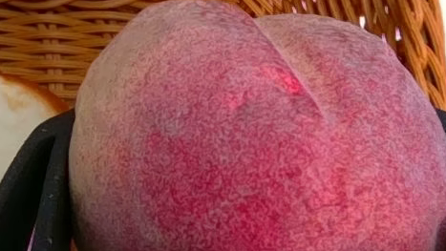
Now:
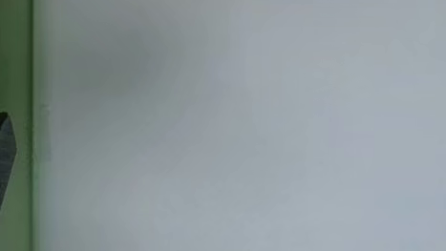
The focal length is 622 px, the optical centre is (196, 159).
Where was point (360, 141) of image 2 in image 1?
out of view
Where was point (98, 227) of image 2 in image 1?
out of view
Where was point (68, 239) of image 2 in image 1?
out of view
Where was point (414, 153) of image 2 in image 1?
out of view
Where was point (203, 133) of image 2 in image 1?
out of view
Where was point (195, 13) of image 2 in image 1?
out of view
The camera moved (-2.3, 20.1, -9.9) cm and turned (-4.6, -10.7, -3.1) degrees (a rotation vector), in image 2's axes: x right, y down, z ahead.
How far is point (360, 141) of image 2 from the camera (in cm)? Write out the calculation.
In image 1: out of view, so can't triangulate
Depth by eye ≈ 34.4 cm
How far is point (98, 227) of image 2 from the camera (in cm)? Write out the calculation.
In image 1: out of view, so can't triangulate
Depth by eye ≈ 33.5 cm
